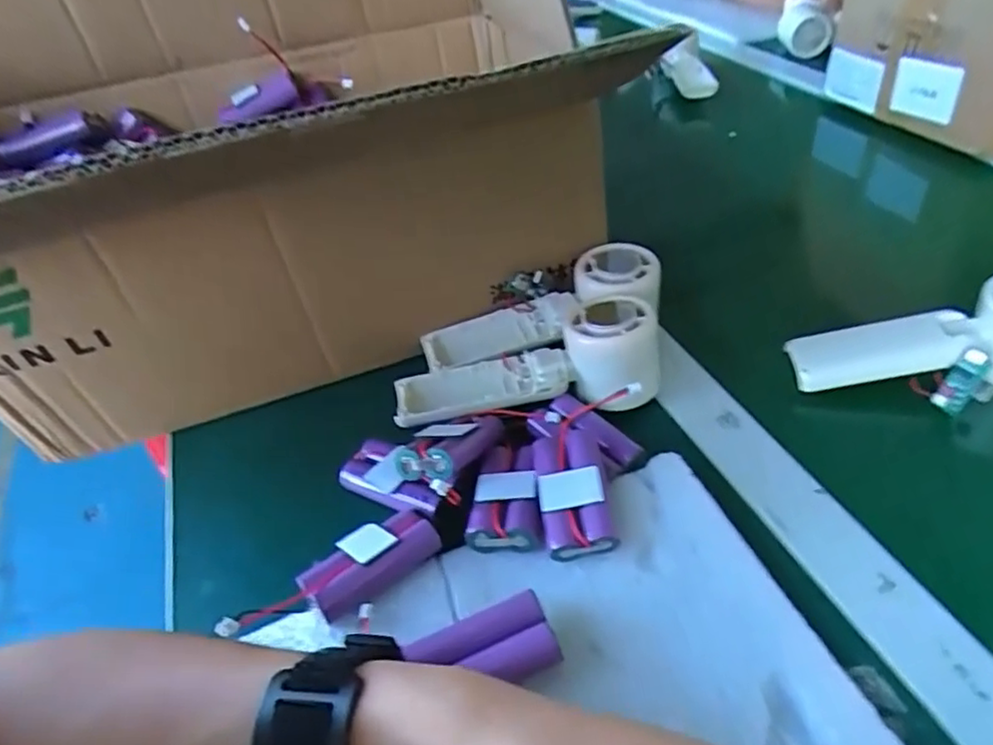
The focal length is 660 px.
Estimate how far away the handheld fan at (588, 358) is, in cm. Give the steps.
Endpoints: (395, 383), (660, 365)
Real span ≈ 16.5 cm
Span in pixels = √((660 − 395)² + (383 − 365)²) = 266 px
Depth = focal length × real span ÷ span in pixels = 660 × 16.5 ÷ 266 = 40.9 cm
